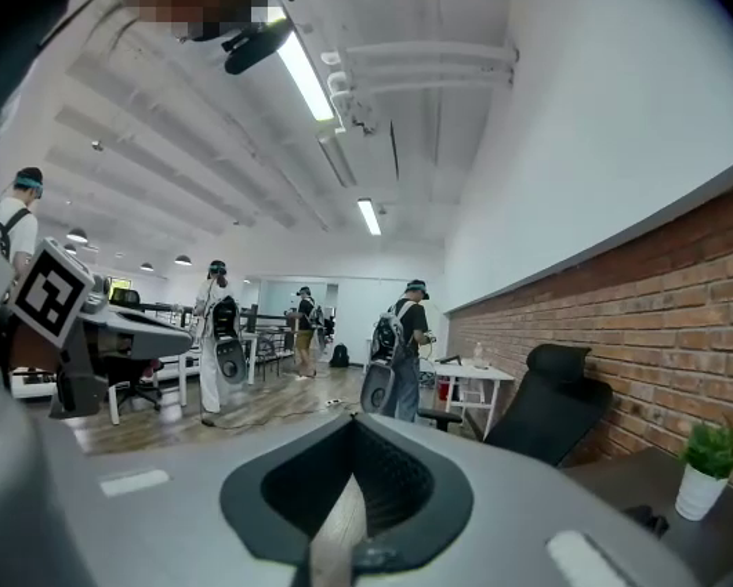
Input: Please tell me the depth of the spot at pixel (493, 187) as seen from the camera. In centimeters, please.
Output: 158.4cm.
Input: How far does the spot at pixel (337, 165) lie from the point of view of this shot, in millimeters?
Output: Its depth is about 2192mm.
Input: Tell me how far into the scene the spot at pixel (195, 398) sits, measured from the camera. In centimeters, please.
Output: The spot at pixel (195, 398) sits about 169.2cm away.
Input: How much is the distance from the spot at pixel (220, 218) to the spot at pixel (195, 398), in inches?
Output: Around 154.6in, point to point.
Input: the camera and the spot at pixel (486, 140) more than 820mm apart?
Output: Yes.
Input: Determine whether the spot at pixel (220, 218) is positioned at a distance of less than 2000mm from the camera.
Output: No.
